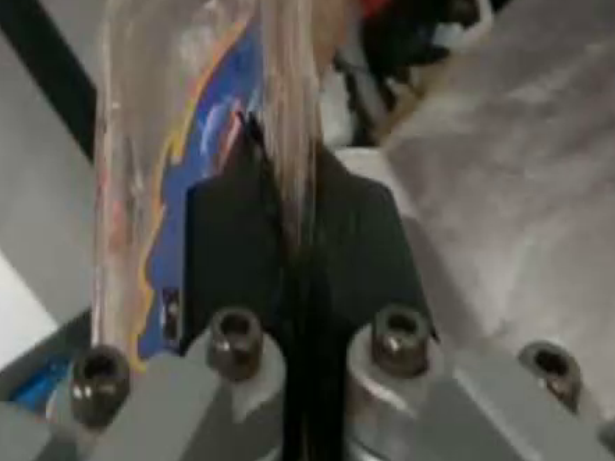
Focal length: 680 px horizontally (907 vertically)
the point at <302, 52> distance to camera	12.8 cm
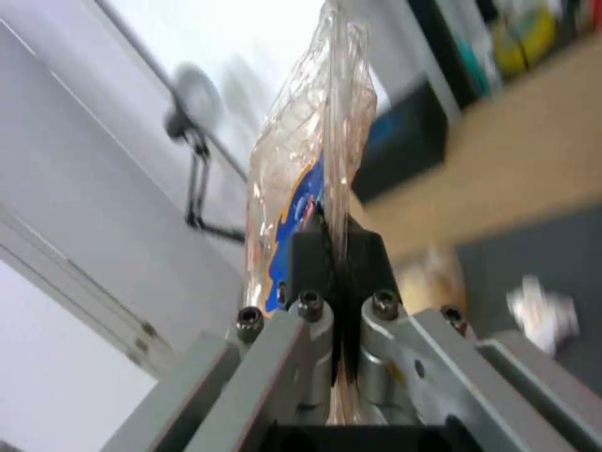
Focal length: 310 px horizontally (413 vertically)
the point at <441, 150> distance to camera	61.8 cm
